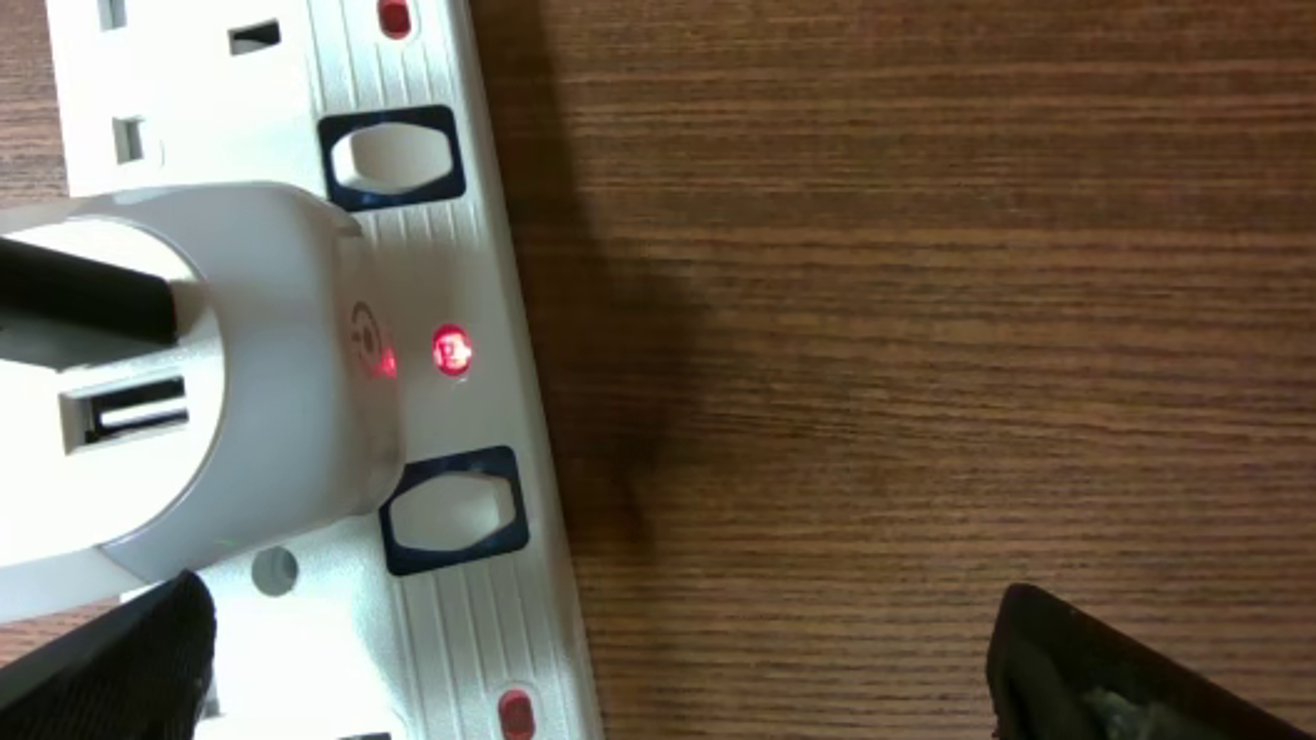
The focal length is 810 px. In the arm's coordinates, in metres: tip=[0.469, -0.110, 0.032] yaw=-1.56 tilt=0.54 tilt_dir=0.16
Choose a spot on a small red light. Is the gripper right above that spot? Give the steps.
Small red light: pixel (452, 345)
Going straight down, the gripper lands at: (624, 560)
Error right in the picture ≈ -0.025 m
Error up in the picture ≈ 0.034 m
Picture right, in the arm's axes = (cos(yaw), sin(yaw)) = (cos(-1.56), sin(-1.56)) = (0.011, -1.000)
Picture up, in the arm's axes = (-sin(yaw), cos(yaw)) = (1.000, 0.011)
Move = error right × picture right + error up × picture up = -0.025 × (0.011, -1.000) + 0.034 × (1.000, 0.011) = (0.034, 0.025) m
Target = tip + move = (0.469, -0.110) + (0.034, 0.025) = (0.503, -0.085) m
Length of the move = √(0.034² + 0.025²) = 0.042 m
Lined up (within 0.02 m)? 0.042 ≥ 0.02, so no
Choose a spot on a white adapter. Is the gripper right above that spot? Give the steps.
White adapter: pixel (26, 487)
Going straight down, the gripper lands at: (624, 560)
Error right in the picture ≈ -0.062 m
Error up in the picture ≈ 0.016 m
Picture right, in the arm's axes = (cos(yaw), sin(yaw)) = (cos(-1.56), sin(-1.56)) = (0.011, -1.000)
Picture up, in the arm's axes = (-sin(yaw), cos(yaw)) = (1.000, 0.011)
Move = error right × picture right + error up × picture up = -0.062 × (0.011, -1.000) + 0.016 × (1.000, 0.011) = (0.015, 0.062) m
Target = tip + move = (0.469, -0.110) + (0.015, 0.062) = (0.484, -0.048) m
Length of the move = √(0.015² + 0.062²) = 0.064 m
Lined up (within 0.02 m)? 0.064 ≥ 0.02, so no
